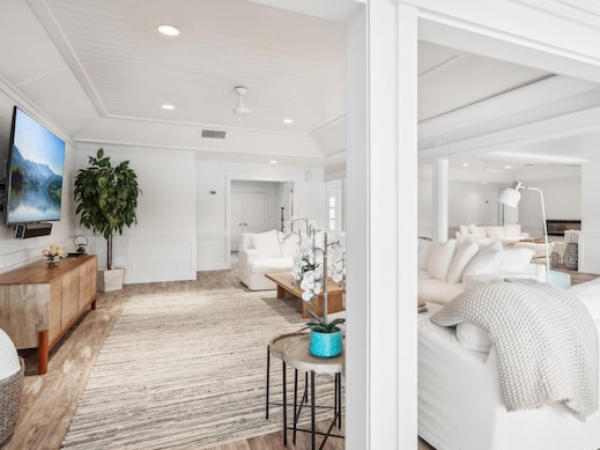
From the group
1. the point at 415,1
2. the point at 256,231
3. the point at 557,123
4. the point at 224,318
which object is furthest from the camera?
the point at 256,231

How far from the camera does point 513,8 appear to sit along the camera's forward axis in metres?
1.58

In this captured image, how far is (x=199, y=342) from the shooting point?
12.0 feet

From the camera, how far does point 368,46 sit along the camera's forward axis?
4.38 ft

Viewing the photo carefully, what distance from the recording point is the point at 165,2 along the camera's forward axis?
2.53 meters

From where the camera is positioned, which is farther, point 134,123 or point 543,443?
point 134,123

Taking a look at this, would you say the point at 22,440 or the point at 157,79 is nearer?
the point at 22,440

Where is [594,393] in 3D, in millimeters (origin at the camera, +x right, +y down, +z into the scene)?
(1287, 737, 1614)

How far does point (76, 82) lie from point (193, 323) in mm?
2770

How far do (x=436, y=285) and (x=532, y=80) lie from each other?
2.16m

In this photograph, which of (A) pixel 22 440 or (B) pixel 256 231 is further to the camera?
(B) pixel 256 231

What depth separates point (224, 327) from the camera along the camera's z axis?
4079 millimetres

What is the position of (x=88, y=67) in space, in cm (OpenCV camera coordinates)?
(-199, -149, 379)

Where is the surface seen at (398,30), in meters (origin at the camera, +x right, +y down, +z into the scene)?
(0.36, -0.70, 1.38)

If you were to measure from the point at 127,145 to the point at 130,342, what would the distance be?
3.78m

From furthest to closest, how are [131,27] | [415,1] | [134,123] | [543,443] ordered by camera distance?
[134,123], [131,27], [543,443], [415,1]

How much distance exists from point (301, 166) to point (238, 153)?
188cm

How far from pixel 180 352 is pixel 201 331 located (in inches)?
22.2

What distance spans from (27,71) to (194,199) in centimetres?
382

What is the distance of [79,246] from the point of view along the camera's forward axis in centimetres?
510

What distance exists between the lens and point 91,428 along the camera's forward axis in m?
2.25

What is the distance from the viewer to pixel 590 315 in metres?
1.71

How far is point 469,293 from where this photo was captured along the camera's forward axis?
1.76 metres
